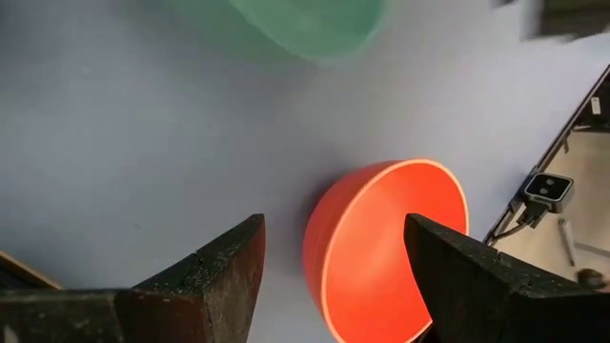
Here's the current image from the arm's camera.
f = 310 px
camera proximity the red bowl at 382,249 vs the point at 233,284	The point at 233,284.
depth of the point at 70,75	166 millimeters.
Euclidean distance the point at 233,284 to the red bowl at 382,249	260 millimeters.
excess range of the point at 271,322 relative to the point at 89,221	92 millimeters.
